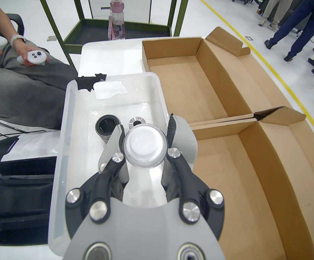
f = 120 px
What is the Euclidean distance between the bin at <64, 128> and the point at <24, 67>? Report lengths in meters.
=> Just about 0.52 m.
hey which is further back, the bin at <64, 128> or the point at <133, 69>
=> Probably the point at <133, 69>.
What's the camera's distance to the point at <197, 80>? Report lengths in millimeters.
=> Estimated at 411 mm.
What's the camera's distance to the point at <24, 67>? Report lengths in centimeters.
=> Approximately 44 cm.
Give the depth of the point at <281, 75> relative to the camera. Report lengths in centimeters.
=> Estimated at 148 cm.
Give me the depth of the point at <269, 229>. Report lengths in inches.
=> 10 in from the camera.
